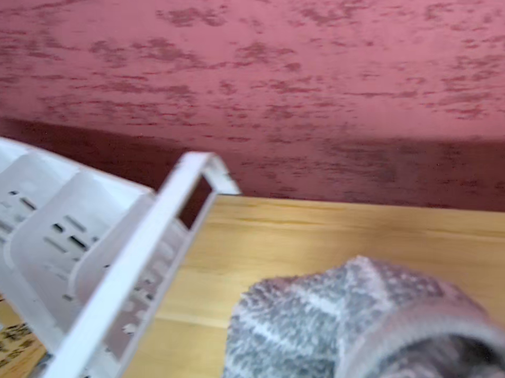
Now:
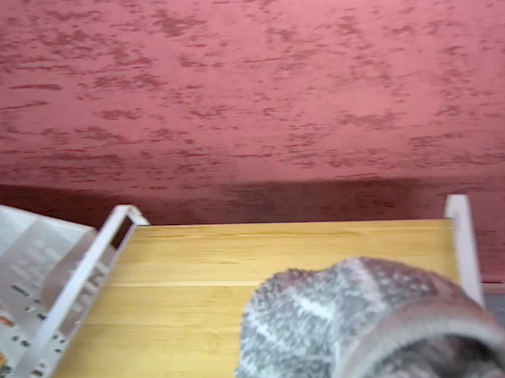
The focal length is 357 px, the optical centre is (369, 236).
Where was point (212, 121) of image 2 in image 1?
[334, 30]
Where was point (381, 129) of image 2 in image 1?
out of view
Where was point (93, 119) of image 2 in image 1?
[159, 26]
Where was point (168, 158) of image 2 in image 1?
[258, 94]
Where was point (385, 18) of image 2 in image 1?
out of view
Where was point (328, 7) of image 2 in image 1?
out of view
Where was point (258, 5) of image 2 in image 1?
out of view
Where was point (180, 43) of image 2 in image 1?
out of view
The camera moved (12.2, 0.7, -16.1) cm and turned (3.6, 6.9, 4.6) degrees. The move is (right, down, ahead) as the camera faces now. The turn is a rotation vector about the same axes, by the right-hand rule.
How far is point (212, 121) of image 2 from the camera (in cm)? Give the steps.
Match in image 1: (334, 30)
Lens distortion: small, but non-square pixels can throw off triangulation
Depth by eye ≈ 43.2 cm
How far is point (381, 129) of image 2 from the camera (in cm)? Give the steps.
Match in image 1: out of view, so can't triangulate
Depth by eye ≈ 42.6 cm
